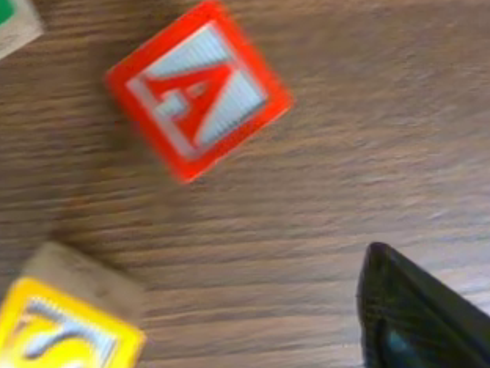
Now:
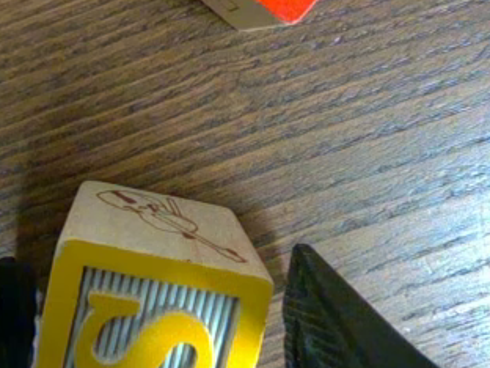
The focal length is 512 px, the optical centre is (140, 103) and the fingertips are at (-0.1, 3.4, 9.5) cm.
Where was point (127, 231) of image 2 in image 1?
[63, 282]
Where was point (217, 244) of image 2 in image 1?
[118, 304]
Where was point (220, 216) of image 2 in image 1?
[129, 288]
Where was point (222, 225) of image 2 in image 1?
[127, 294]
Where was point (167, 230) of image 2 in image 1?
[88, 288]
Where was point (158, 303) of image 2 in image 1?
[69, 332]
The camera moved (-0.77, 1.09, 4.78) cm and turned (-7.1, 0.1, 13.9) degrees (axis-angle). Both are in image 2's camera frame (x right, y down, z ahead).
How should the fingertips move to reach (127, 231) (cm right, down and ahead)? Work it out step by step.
Same point in image 1: (63, 282)
Lens distortion: small
Corrected for the turn = (63, 282) rotated by (7.1, -0.1, -13.9) degrees = (101, 227)
Parallax in x = 101 - 127 = -26 px
Pixels from centre = 101 - 140 = -39 px
Depth = (focal length * move right - pixels from centre * move ahead) / parallax = (512 * (-0.77) - (-39) * 4.78) / (-26) = (-394.24 - (-186.42)) / (-26) = -207.82 / (-26) = 8.0 cm
Right of the camera = (x - centre x) * depth / focal length = (127 - 140) * 8.0 / 512 = -0.2 cm
Down from the camera = (y - centre y) * depth / focal length = (231 - 103) * 8.0 / 512 = 2.0 cm
From the fingertips = (right, down, depth) - fingertips = (-0.2, 2.0, 8.0) - (-0.1, 3.4, 9.5) = (-0.1, -1.4, -1.5) cm
Is that point where the fingertips would close? no
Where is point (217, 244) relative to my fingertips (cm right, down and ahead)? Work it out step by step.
Same point in image 1: (118, 304)
Lens distortion: small
Corrected for the turn = (118, 304) rotated by (7.1, -0.1, -13.9) degrees = (158, 234)
Parallax in x = 158 - 217 = -59 px
Pixels from centre = 158 - 140 = 18 px
Depth = (focal length * move right - pixels from centre * move ahead) / parallax = (512 * (-0.77) - 18 * 4.78) / (-59) = (-394.24 - 86.04) / (-59) = -480.28 / (-59) = 8.1 cm
Right of the camera = (x - centre x) * depth / focal length = (217 - 140) * 8.1 / 512 = 1.2 cm
Down from the camera = (y - centre y) * depth / focal length = (244 - 103) * 8.1 / 512 = 2.2 cm
From the fingertips = (right, down, depth) - fingertips = (1.2, 2.2, 8.1) - (-0.1, 3.4, 9.5) = (1.3, -1.2, -1.4) cm
Is that point where the fingertips would close? maybe
